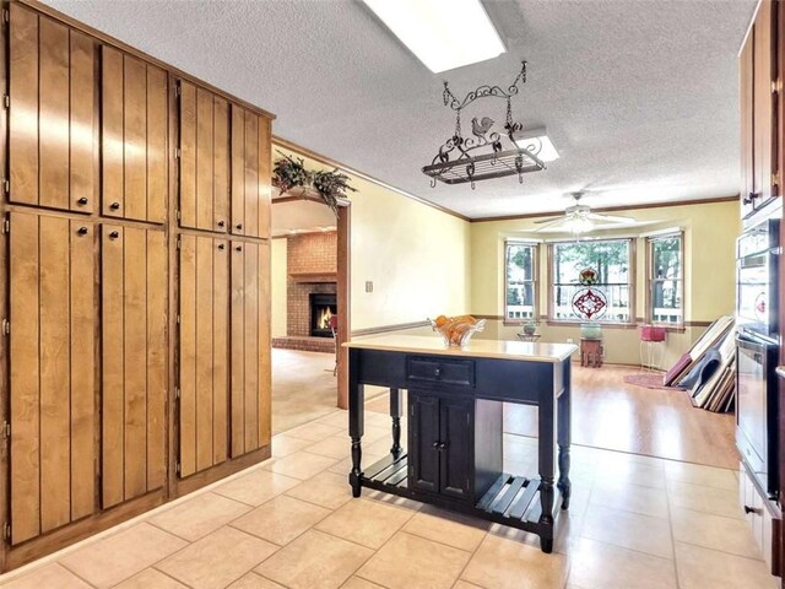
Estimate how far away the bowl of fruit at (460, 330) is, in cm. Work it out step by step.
Endpoints: (428, 321), (484, 320)
True span ≈ 32.2 cm
Apparent span = √((484 − 428)² + (321 − 320)²) = 56 px
Focal length ≈ 440 px
Distance = focal length × true span ÷ apparent span = 440 × 32.2 ÷ 56 = 253.0 cm
